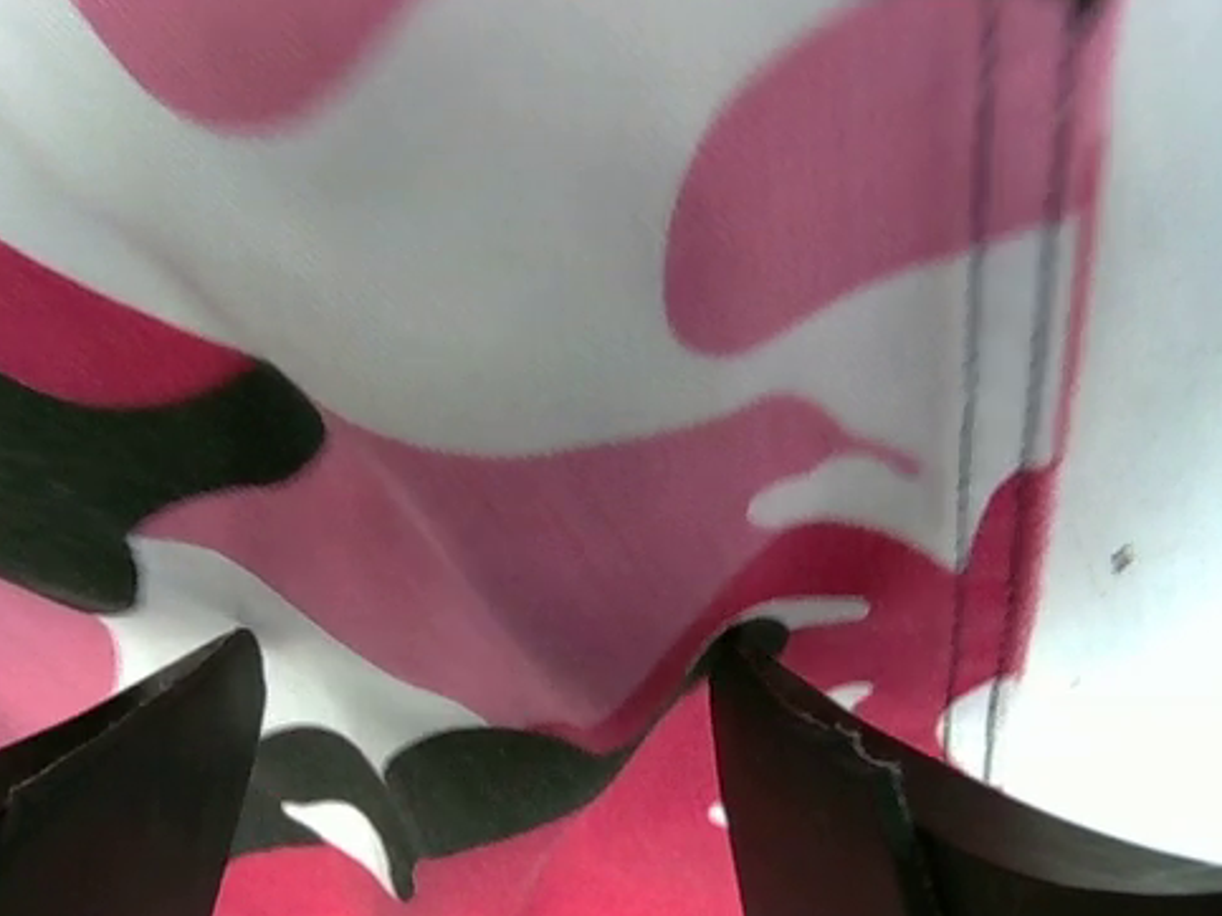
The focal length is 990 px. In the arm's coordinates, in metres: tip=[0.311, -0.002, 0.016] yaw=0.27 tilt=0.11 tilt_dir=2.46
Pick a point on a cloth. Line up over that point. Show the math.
Cloth: at (481, 317)
Spot straight below the gripper: (482, 659)
Error right in the image ≈ 0.002 m
Error up in the image ≈ 0.063 m
Image right, in the arm's axes = (cos(yaw), sin(yaw)) = (cos(0.27), sin(0.27)) = (0.964, 0.267)
Image up, in the arm's axes = (-sin(yaw), cos(yaw)) = (-0.267, 0.964)
Move = error right · image right + error up · image up = 0.002 · (0.964, 0.267) + 0.063 · (-0.267, 0.964) = (-0.015, 0.061) m
Target = tip + move = (0.311, -0.002) + (-0.015, 0.061) = (0.296, 0.059) m
Length of the move = √((-0.015)² + 0.061²) = 0.063 m
Lined up before the move (within 0.02 m)? 0.063 ≥ 0.02, so no
